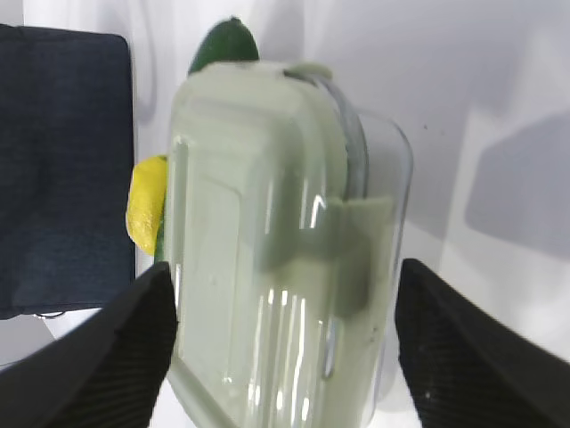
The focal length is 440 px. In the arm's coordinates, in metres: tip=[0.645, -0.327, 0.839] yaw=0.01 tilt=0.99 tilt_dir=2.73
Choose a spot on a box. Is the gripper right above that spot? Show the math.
Box: pixel (267, 223)
Where the gripper would land: (282, 289)
Offset right in the picture ≈ -0.001 m
Offset up in the picture ≈ 0.019 m
Picture right, in the arm's axes = (cos(yaw), sin(yaw)) = (cos(0.01), sin(0.01)) = (1.000, 0.010)
Picture up, in the arm's axes = (-sin(yaw), cos(yaw)) = (-0.010, 1.000)
Move = offset right · picture right + offset up · picture up = -0.001 · (1.000, 0.010) + 0.019 · (-0.010, 1.000) = (-0.001, 0.019) m
New position = tip + move = (0.645, -0.327) + (-0.001, 0.019) = (0.644, -0.308) m
Distance to move = √((-0.001)² + 0.019²) = 0.019 m
Lined up (within 0.02 m)? 0.019 < 0.02, so yes
